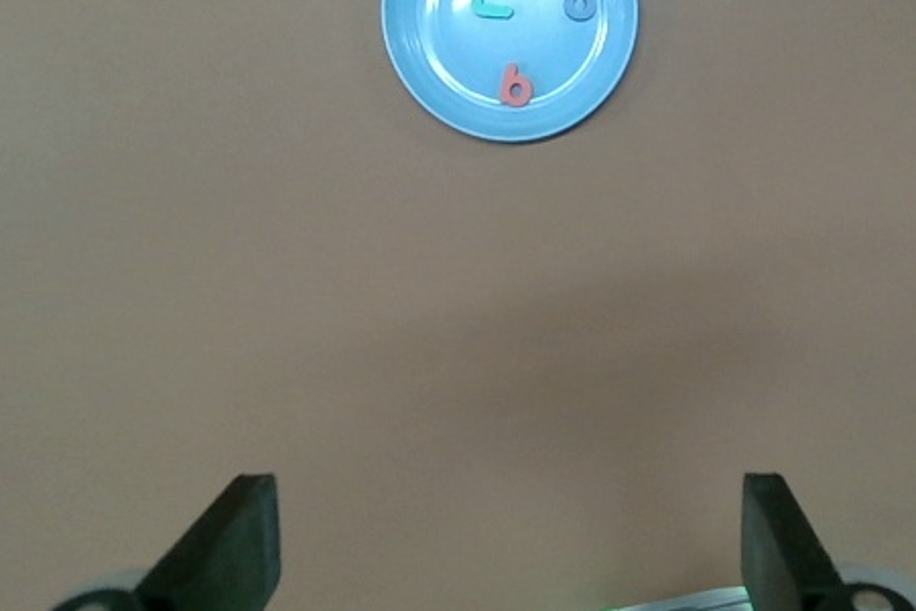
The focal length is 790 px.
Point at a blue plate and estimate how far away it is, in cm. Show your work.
Position in the image: (508, 3)
Edge pixels: (382, 11), (636, 11)
Size in pixels = 636 - 382 = 254 px
True size ≈ 19.6 cm
Distance = focal length × true size / size in pixels = 790 × 19.6 / 254 = 61.0 cm
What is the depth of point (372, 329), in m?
0.665
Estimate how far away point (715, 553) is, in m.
0.696
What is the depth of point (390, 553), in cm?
69.6
